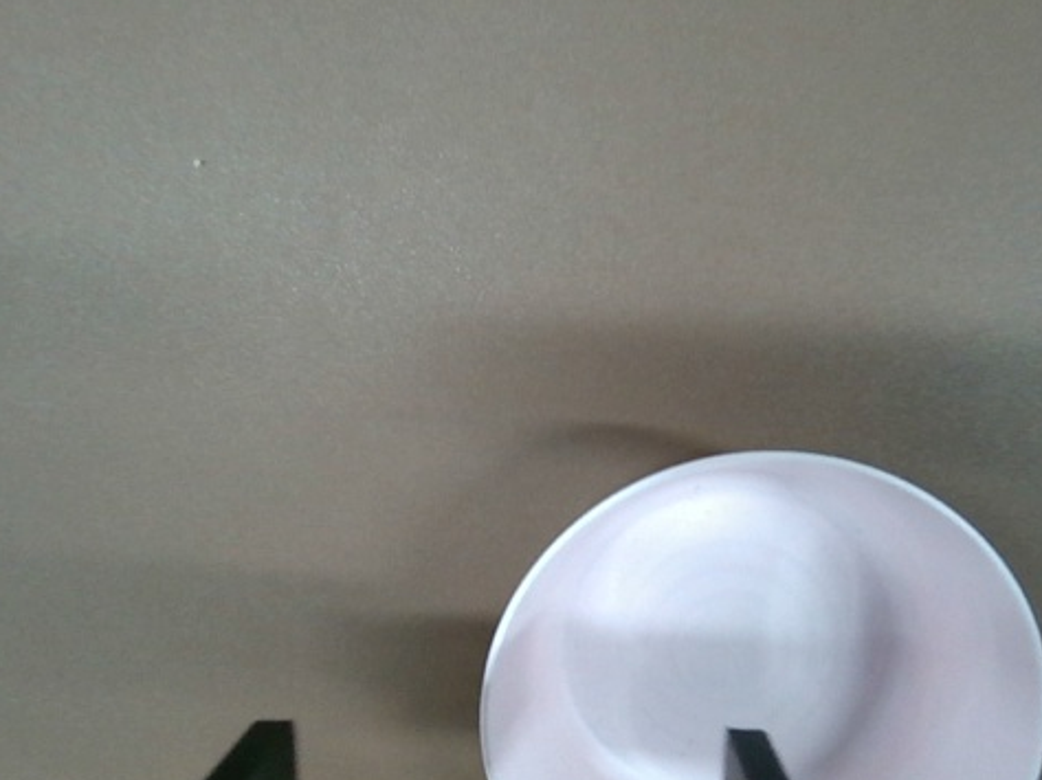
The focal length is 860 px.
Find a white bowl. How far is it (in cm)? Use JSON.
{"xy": [803, 598], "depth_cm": 21.7}
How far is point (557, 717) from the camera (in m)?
0.218
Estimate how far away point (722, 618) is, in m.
0.219
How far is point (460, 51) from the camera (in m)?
0.196
